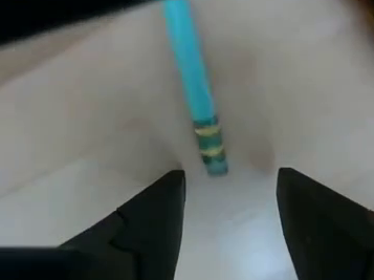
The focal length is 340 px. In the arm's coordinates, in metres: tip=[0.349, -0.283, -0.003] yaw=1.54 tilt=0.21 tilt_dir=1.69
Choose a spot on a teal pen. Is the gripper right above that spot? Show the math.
Teal pen: at (194, 81)
Going straight down, the gripper lands at: (231, 182)
Offset right in the picture ≈ -0.012 m
Offset up in the picture ≈ 0.035 m
Picture right, in the arm's axes = (cos(yaw), sin(yaw)) = (cos(1.54), sin(1.54)) = (0.031, 1.000)
Picture up, in the arm's axes = (-sin(yaw), cos(yaw)) = (-1.000, 0.031)
Move = offset right * picture right + offset up * picture up = -0.012 * (0.031, 1.000) + 0.035 * (-1.000, 0.031) = (-0.035, -0.011) m
Goal = tip + move = (0.349, -0.283) + (-0.035, -0.011) = (0.314, -0.294) m
Distance to move = sqrt((-0.035)^2 + (-0.011)^2) = 0.037 m
Lined up (within 0.02 m)? 0.037 >= 0.02, so no
